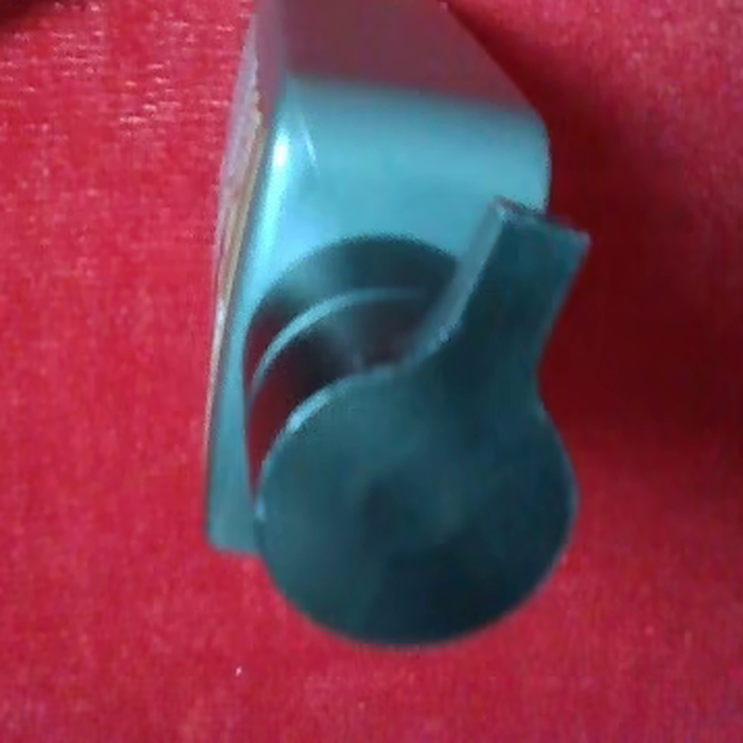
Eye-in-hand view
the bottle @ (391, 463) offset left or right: Right: 0.7 cm.
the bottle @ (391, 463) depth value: 11.7 cm.
